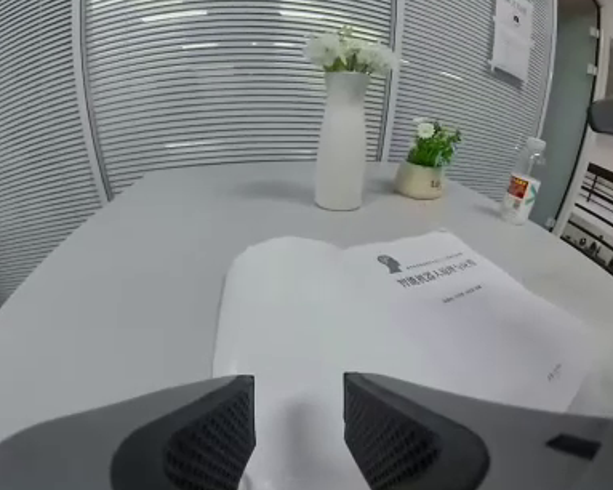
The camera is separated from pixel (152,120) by 70 centimetres.
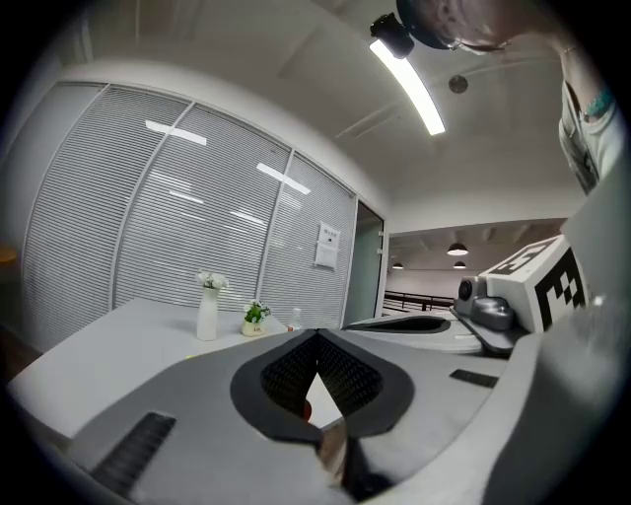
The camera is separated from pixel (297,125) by 151 centimetres.
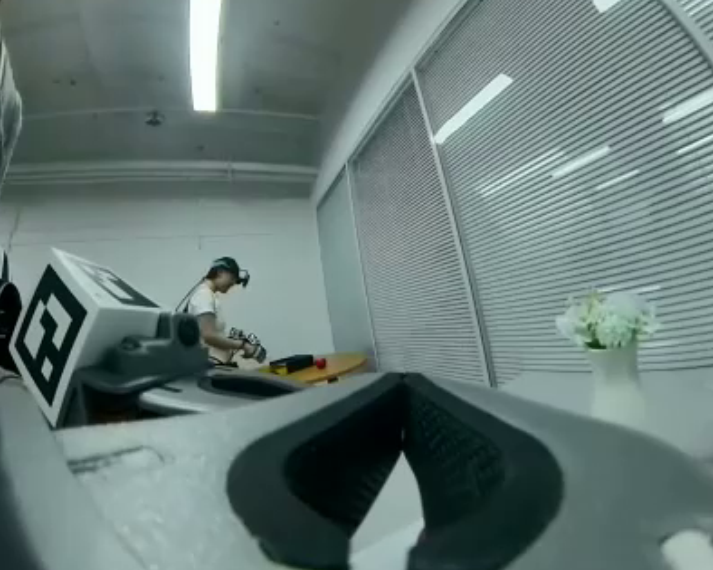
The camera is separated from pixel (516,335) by 97 centimetres.
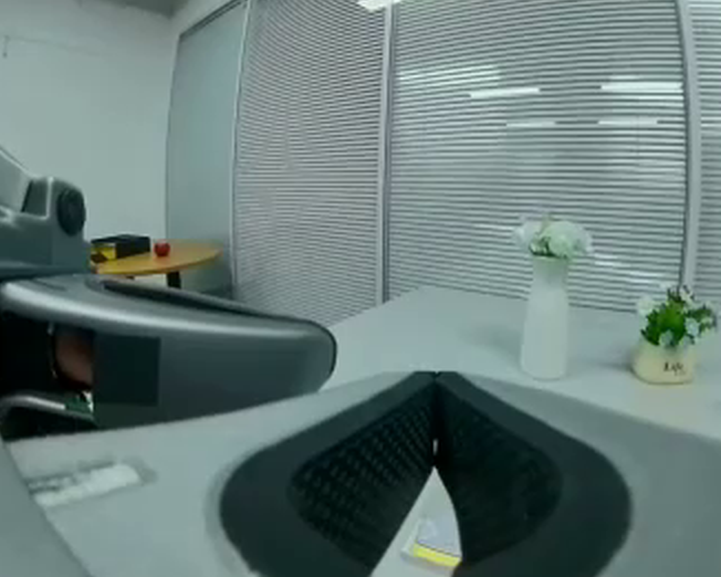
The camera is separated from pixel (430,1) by 100 centimetres.
